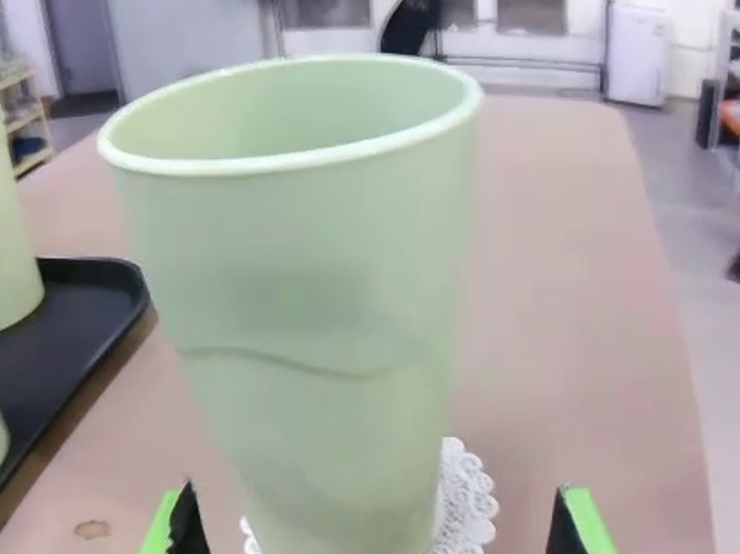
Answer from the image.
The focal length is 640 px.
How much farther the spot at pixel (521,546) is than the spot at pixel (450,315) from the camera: 2.4 in.
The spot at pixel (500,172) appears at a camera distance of 19.6 in.
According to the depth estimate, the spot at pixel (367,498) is 6.6 in from the camera.
